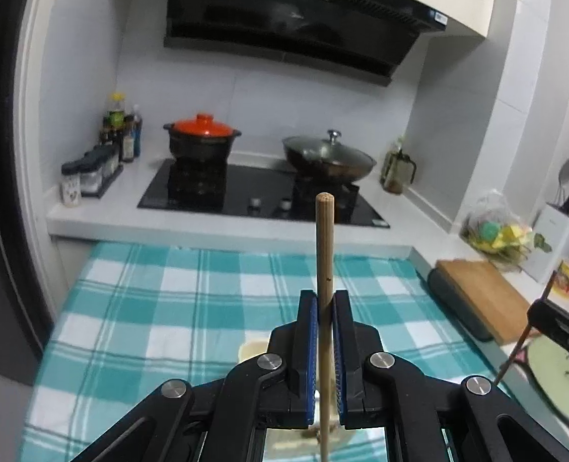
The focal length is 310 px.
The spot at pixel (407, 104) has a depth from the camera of 123.1 cm.
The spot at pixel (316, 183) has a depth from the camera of 100.4 cm.
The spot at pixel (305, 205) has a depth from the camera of 97.8 cm.
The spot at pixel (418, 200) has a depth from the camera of 117.6 cm.
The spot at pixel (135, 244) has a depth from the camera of 70.8 cm.
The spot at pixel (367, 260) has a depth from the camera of 84.4 cm.
